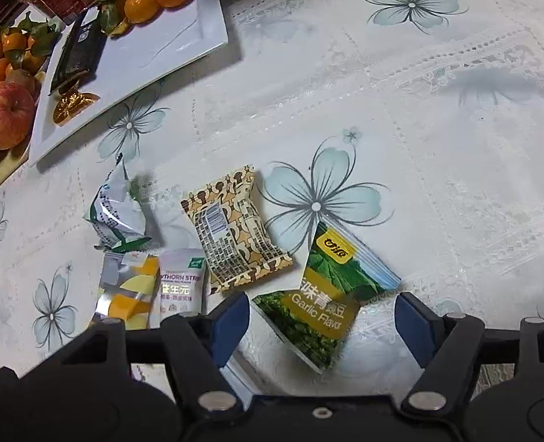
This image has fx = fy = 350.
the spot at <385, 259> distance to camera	19 centimetres
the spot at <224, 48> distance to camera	28 centimetres
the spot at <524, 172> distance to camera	17 centimetres
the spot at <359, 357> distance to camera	18 centimetres
